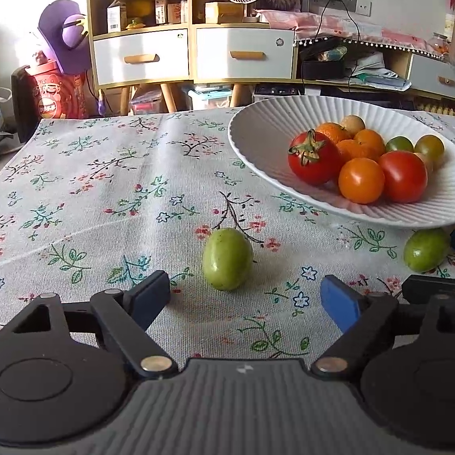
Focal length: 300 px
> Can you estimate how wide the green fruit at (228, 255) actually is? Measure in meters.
0.026m
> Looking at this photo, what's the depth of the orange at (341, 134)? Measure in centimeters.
23.1cm
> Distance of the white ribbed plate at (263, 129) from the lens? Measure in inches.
9.5in
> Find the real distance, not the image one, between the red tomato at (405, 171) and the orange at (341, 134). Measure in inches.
2.9in
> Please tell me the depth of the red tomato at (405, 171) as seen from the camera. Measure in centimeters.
17.2cm
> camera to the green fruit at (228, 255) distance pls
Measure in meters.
0.148m
